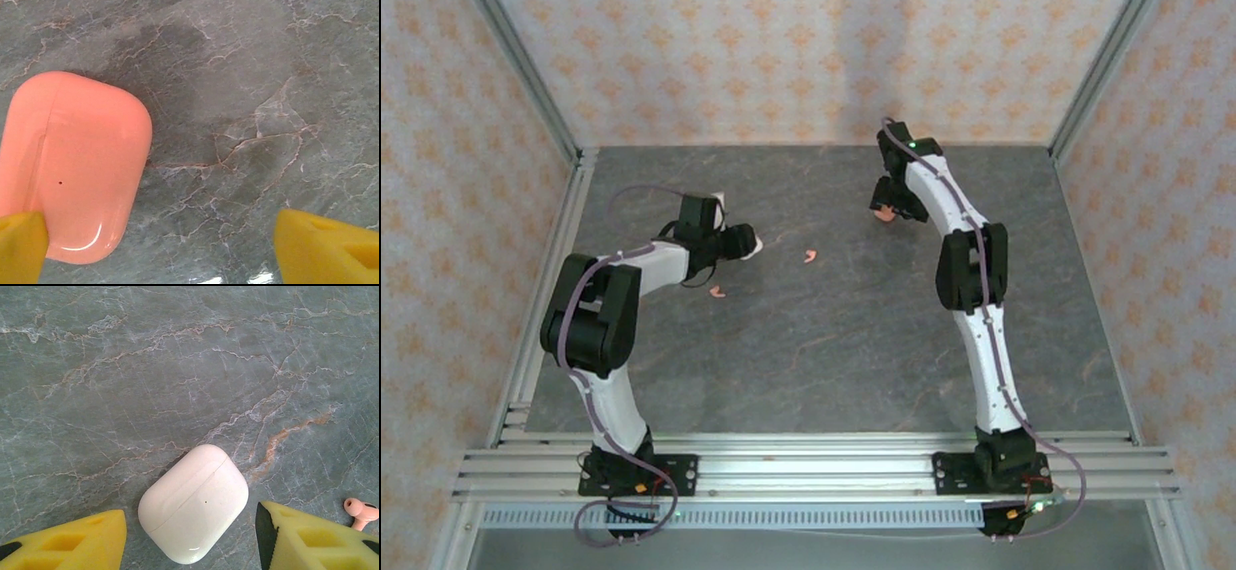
axial distance tip to the closed coral case at (69, 165) (millimetres) = 7
sideways and up-down TCP shift to the closed coral case at (69, 165) (millimetres; use signs: + is left and up) = [+26, +17]
